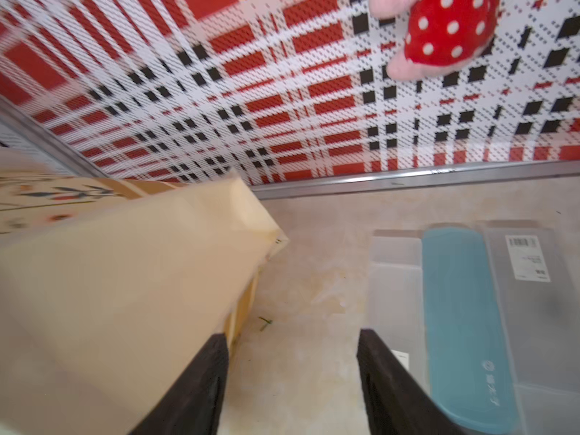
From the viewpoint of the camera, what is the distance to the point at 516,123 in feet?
1.21

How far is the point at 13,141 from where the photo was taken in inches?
20.36

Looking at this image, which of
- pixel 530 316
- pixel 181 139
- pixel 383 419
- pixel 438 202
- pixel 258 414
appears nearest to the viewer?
pixel 383 419

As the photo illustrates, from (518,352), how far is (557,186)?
240 millimetres

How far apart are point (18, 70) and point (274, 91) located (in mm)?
456

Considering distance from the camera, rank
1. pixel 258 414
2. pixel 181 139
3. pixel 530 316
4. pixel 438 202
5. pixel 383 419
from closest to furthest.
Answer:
pixel 383 419 < pixel 530 316 < pixel 258 414 < pixel 438 202 < pixel 181 139

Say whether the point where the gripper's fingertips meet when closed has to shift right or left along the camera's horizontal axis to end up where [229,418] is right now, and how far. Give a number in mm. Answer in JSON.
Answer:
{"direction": "left", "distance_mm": 85}

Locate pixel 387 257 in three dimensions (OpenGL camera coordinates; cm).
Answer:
(15.3, -5.7, -38.2)

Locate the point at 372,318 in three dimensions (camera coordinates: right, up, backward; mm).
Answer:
(116, -132, -344)

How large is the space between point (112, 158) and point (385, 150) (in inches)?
24.65

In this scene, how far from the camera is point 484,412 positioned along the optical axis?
252 mm

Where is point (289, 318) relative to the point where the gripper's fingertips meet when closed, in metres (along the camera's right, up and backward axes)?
(0.000, -0.098, -0.290)

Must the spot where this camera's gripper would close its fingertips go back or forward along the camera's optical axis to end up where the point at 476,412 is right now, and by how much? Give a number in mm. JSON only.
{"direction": "forward", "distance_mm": 159}

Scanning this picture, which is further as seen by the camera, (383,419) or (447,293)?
(447,293)

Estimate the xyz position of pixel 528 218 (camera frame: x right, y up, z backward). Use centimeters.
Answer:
(33.3, -0.1, -34.0)

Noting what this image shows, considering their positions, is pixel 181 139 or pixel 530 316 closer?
pixel 530 316

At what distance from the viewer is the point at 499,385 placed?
0.847ft

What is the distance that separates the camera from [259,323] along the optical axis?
0.40 metres

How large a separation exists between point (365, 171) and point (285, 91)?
0.23 meters

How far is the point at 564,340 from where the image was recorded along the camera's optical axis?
0.26 meters

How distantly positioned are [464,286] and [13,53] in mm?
761

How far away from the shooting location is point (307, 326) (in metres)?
0.37

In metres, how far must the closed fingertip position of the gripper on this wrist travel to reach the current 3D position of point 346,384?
0.28

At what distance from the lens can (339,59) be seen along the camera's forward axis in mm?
337

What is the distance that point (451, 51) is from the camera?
0.690ft

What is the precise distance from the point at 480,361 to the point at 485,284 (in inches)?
3.37
